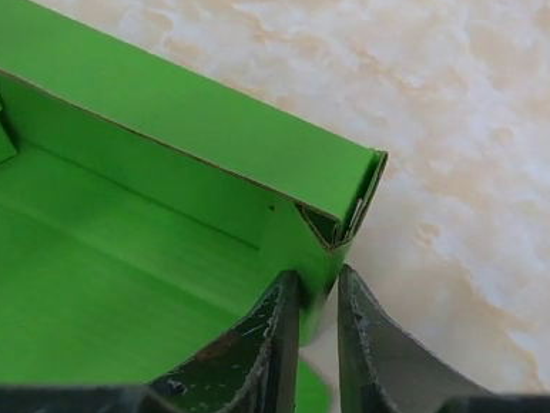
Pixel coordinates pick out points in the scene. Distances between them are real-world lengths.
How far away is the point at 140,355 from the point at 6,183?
7.8 centimetres

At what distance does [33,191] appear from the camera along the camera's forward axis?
0.20 metres

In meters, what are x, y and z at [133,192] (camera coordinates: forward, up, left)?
(0.204, 0.005, 0.050)

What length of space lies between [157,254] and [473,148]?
124 mm

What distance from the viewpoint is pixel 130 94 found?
0.13 m

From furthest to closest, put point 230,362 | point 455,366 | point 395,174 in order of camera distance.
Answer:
point 395,174 > point 455,366 > point 230,362

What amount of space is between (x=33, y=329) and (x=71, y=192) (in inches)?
1.89

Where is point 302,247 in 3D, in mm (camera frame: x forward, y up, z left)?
(145, -11, -7)

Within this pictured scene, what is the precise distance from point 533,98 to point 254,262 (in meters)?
0.13

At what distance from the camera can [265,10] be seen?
0.23 meters

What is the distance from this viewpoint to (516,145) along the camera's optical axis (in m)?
0.21

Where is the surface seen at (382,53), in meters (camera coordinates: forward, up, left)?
(0.225, 0.063, -0.044)

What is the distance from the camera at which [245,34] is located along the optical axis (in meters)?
0.23

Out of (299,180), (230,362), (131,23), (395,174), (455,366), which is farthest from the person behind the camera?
(131,23)

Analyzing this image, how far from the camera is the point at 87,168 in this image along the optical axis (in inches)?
8.10

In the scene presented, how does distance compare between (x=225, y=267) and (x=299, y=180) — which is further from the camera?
(x=225, y=267)

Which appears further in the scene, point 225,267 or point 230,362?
point 225,267

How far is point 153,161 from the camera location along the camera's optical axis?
17.9 cm

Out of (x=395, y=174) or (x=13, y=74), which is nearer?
(x=13, y=74)

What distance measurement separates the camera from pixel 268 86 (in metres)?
0.22

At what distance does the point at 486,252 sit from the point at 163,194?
0.12 metres

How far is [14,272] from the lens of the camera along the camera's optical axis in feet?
0.64

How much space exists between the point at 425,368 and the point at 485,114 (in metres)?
0.16
